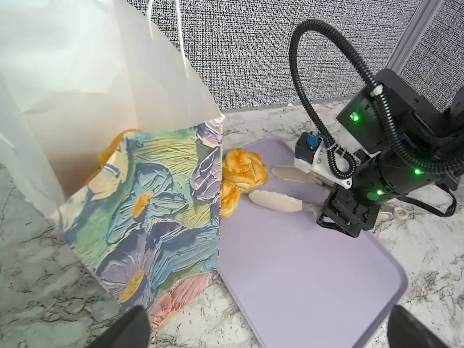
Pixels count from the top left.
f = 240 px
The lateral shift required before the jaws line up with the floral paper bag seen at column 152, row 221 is eighty millimetres to the left.
